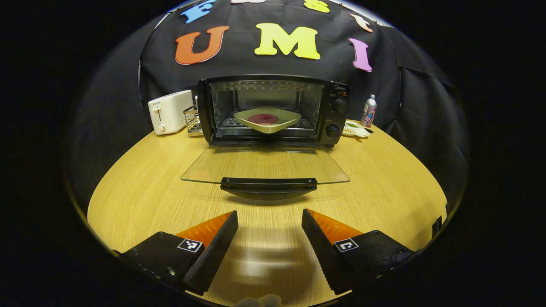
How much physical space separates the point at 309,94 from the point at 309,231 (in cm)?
38.6

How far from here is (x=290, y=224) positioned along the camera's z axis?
184mm

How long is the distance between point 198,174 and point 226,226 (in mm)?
202

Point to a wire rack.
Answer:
(193, 120)

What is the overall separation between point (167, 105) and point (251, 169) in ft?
1.341

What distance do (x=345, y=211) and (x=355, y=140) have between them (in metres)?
0.342

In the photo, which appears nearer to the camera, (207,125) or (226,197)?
(226,197)

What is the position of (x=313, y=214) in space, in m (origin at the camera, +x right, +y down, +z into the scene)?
(0.044, 0.070, 0.129)

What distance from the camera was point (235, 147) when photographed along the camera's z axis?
1.190 ft

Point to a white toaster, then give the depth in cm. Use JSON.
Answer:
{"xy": [170, 111], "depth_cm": 36.8}

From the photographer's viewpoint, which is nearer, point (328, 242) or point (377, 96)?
point (328, 242)

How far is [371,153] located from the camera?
1.182ft

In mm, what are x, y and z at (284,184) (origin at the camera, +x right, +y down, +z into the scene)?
(18, 45, 187)

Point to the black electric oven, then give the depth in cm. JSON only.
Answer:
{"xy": [273, 108], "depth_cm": 41.1}

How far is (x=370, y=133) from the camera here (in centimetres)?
49.9

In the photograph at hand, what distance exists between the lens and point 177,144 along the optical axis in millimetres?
365

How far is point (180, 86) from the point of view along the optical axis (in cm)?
52.7

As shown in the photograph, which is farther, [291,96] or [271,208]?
[291,96]

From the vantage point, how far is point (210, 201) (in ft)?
0.694

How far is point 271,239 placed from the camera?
0.161m
